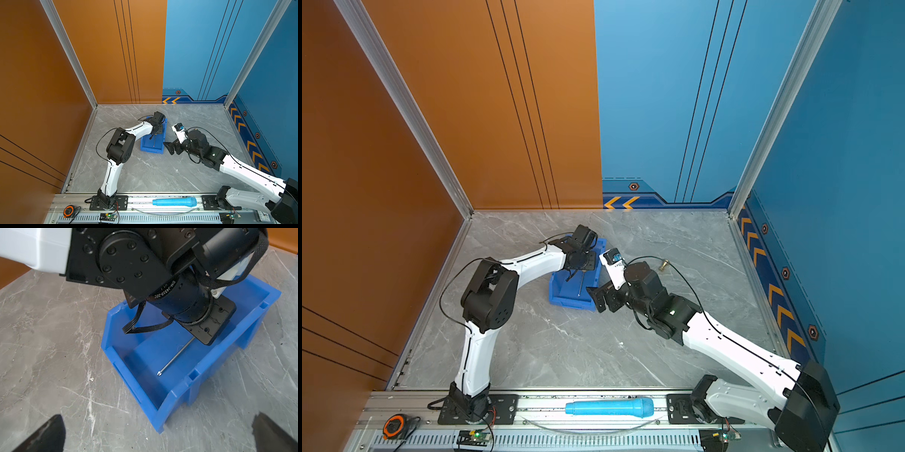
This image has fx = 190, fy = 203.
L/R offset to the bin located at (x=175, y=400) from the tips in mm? 20 mm to the right
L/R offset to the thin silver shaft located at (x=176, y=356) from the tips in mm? 34 mm to the right
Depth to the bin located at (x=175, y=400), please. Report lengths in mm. about 209 mm
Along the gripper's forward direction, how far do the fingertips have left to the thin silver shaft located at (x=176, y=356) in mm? about 219 mm
